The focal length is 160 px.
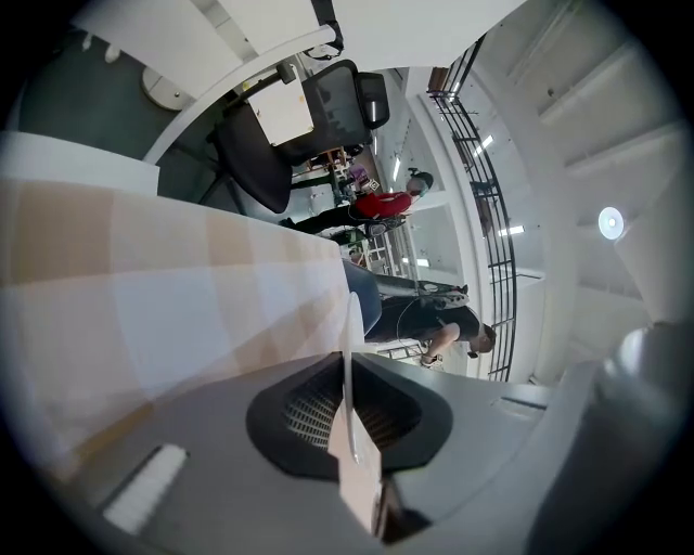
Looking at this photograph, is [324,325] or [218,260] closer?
[218,260]

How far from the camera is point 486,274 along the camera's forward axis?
2318mm

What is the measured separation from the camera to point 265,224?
107 mm

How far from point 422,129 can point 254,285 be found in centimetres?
355.0

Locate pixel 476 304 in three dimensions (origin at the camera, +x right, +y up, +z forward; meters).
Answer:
(2.280, -0.520, 2.432)

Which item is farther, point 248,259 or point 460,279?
point 460,279

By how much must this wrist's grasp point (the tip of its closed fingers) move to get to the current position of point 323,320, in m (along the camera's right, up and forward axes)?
(-0.035, 0.001, 0.071)

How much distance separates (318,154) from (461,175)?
2594mm

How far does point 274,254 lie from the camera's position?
114 mm

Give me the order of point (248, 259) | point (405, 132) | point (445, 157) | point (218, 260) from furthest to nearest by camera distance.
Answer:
point (405, 132), point (445, 157), point (248, 259), point (218, 260)

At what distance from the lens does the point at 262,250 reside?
101mm

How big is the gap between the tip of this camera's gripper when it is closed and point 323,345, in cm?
6.7

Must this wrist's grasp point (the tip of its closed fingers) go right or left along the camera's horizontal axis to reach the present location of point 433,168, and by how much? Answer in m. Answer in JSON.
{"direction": "right", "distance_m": 1.509}

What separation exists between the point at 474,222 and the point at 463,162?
4.229 feet

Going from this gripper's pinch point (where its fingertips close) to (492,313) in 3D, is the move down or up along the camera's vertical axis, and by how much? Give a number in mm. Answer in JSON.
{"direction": "down", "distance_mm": 735}

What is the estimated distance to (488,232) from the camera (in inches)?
97.82

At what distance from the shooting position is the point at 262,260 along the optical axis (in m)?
0.10

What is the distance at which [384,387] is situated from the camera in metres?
0.07

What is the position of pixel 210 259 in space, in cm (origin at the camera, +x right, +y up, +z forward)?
(-6.1, 0.7, 6.1)

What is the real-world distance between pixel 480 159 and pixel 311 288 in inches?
157.57

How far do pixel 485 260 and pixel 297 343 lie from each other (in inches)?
127.11

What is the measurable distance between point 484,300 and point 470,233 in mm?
1203

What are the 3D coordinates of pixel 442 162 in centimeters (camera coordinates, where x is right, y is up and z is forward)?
(160.0, 188.7, 219.3)

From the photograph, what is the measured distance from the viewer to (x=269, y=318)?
0.09 m

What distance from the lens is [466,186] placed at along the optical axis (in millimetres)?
2155

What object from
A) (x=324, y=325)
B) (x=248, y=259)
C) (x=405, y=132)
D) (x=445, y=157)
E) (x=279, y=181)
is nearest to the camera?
(x=248, y=259)
